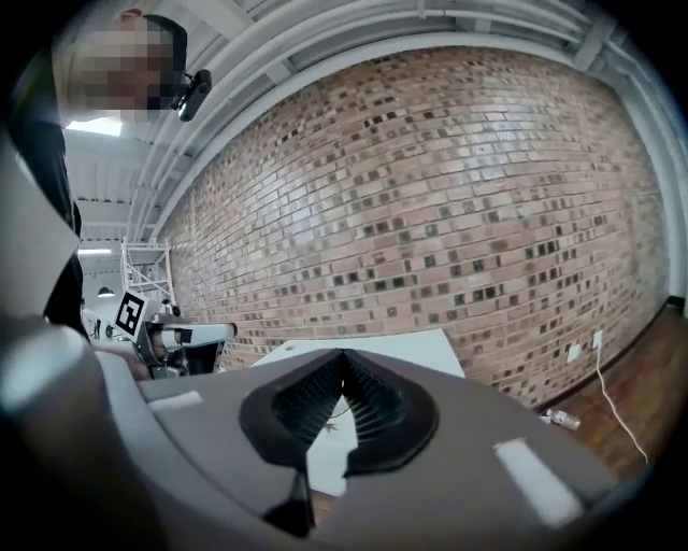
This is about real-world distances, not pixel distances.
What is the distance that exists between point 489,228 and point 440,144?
16.56 inches

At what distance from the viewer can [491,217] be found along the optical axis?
1.675 feet

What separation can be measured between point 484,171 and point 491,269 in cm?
41.8

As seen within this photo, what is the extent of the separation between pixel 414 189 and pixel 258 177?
0.926 m

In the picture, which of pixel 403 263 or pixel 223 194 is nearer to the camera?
pixel 403 263

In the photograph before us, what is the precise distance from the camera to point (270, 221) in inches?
34.09

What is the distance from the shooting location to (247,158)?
35.98 inches

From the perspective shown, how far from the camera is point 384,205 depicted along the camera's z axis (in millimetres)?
657

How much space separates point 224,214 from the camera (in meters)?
1.020

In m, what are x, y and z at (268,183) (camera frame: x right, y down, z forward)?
(-0.463, -0.530, 0.858)

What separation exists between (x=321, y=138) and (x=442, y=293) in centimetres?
96.7

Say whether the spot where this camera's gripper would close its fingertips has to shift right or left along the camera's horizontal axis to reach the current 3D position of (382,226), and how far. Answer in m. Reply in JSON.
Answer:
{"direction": "right", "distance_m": 0.166}

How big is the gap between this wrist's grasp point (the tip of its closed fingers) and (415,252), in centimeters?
61.7

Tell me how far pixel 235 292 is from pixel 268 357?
58.2 cm

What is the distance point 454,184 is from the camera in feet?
1.810

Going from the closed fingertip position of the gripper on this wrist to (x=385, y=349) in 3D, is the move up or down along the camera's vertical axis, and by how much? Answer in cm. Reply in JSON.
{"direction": "down", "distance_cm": 25.3}

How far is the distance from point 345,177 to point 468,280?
704mm

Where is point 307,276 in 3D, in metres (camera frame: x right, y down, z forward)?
(-0.187, 0.024, 0.807)

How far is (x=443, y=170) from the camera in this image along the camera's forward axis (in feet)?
1.835

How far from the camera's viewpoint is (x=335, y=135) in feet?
2.293

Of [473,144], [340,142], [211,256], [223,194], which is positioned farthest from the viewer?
[211,256]

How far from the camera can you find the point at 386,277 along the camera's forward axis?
2.229 ft

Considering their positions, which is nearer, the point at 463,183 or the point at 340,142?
the point at 463,183

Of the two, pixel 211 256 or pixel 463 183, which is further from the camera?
pixel 211 256

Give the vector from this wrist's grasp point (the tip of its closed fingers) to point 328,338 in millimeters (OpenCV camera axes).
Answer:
(-78, 293, 690)

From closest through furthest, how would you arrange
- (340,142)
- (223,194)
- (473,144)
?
1. (473,144)
2. (340,142)
3. (223,194)

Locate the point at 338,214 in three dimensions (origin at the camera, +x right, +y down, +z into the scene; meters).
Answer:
(-0.032, -0.263, 0.730)
